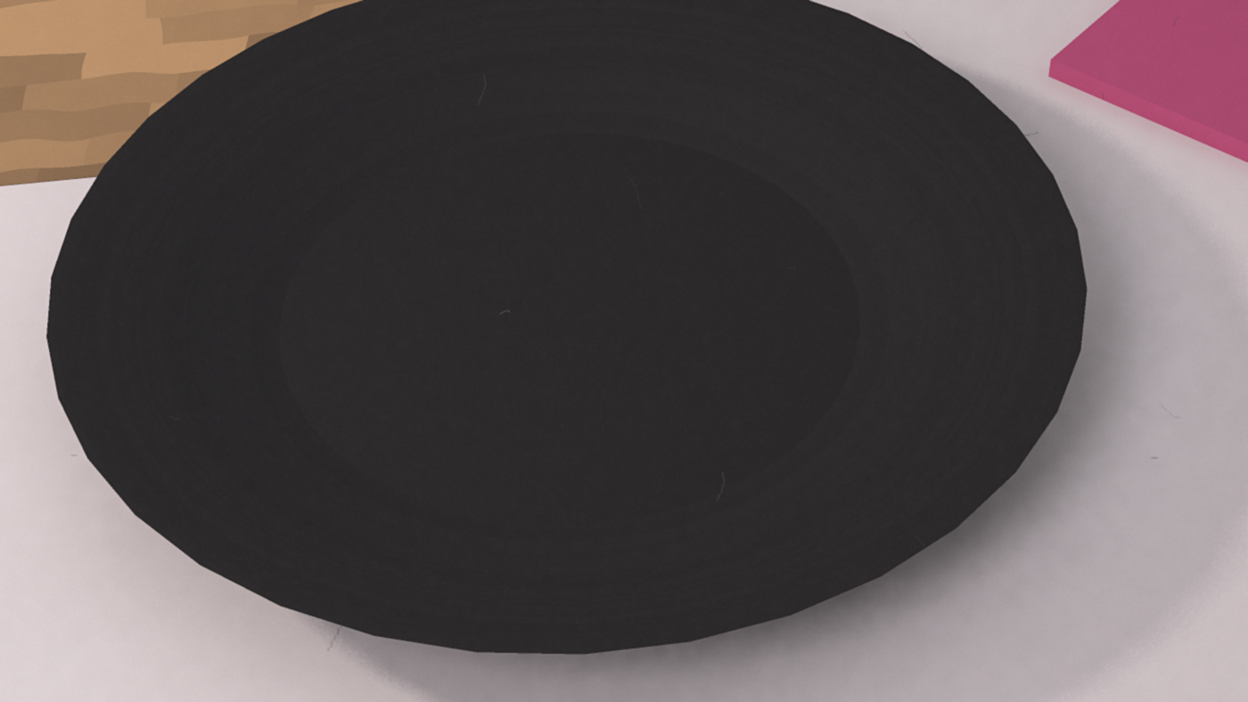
distance from camera to pixel (562, 538), in centimetres? -> Close to 54.1 cm.
How far would I have to move to get from the plate near (566, 316) to pixel (45, 293) in a straight line, in centimetres? -> Around 14.6 cm, point to point.
Pick the nearer of pixel (1049, 586) and pixel (848, 238). -> Pixel (1049, 586).
Give me the range from the camera to the plate near (566, 316). Report lengths in centimetres. -> Approximately 60.2 cm.
Is it more than 90 cm from the camera to pixel (30, 187)? Reply YES or NO. -> NO
